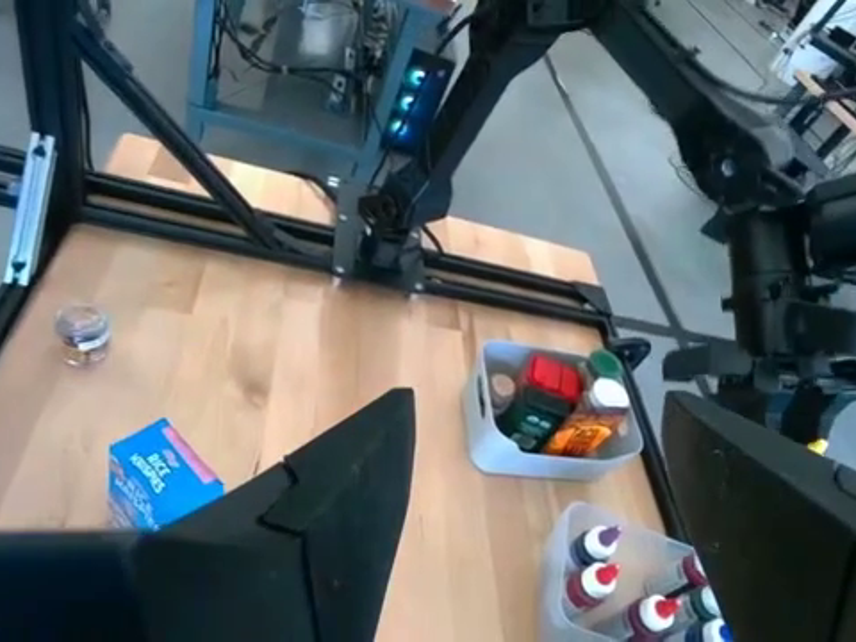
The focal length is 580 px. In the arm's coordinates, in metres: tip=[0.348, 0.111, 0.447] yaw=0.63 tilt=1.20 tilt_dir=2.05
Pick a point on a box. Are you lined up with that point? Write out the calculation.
Box: pixel (163, 482)
Spot straight below the gripper: below the picture
Gap right in the picture ≈ -0.121 m
Gap up in the picture ≈ 0.140 m
Picture right, in the arm's axes = (cos(yaw), sin(yaw)) = (cos(0.63), sin(0.63)) = (0.808, 0.589)
Picture up, in the arm's axes = (-sin(yaw), cos(yaw)) = (-0.589, 0.808)
Move = gap right × picture right + gap up × picture up = -0.121 × (0.808, 0.589) + 0.140 × (-0.589, 0.808) = (-0.180, 0.042) m
New position = tip + move = (0.348, 0.111) + (-0.180, 0.042) = (0.168, 0.153) m
Length of the move = √((-0.180)² + 0.042²) = 0.185 m
Lined up (within 0.02 m)? 0.185 ≥ 0.02, so no
